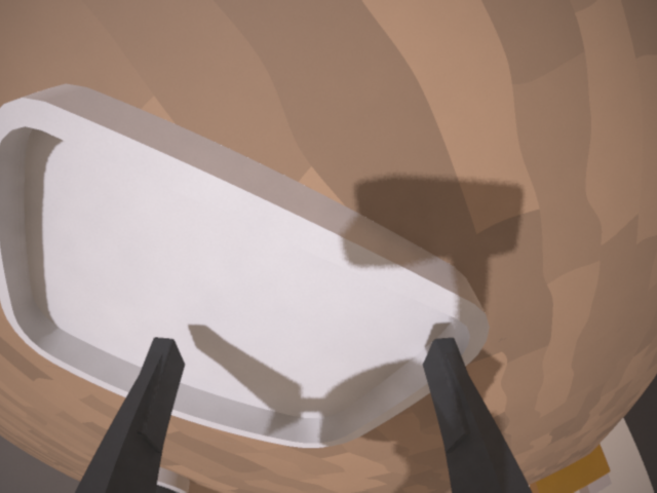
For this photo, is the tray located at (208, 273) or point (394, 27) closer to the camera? Point (394, 27) is closer.
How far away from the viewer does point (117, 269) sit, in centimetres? About 9.6 cm.
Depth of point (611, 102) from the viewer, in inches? Approximately 2.9 in.
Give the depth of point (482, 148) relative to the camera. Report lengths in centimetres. Close to 8.4 cm.
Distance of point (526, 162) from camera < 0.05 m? No
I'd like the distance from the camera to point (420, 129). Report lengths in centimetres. Point (420, 129) sits about 8.0 cm away.
